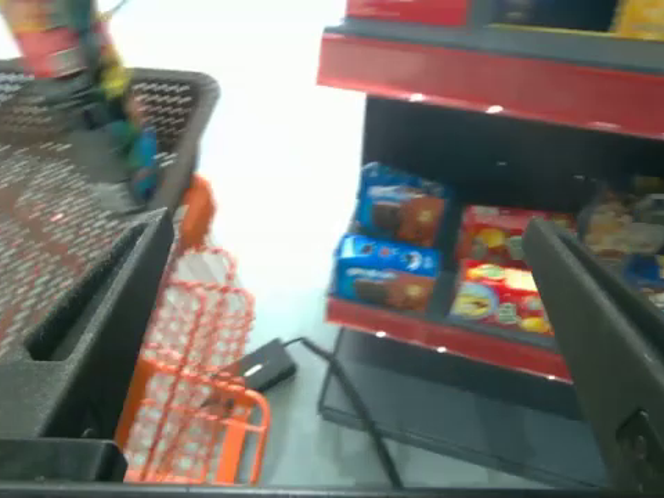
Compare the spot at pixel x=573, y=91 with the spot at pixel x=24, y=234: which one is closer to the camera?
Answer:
spot at pixel x=573, y=91
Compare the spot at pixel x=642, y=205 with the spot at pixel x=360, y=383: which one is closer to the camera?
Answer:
spot at pixel x=642, y=205
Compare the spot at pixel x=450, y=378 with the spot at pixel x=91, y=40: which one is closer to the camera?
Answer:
spot at pixel x=91, y=40
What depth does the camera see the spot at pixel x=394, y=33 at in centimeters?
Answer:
32.9
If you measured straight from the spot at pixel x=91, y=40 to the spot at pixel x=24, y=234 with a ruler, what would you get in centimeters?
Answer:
18.3
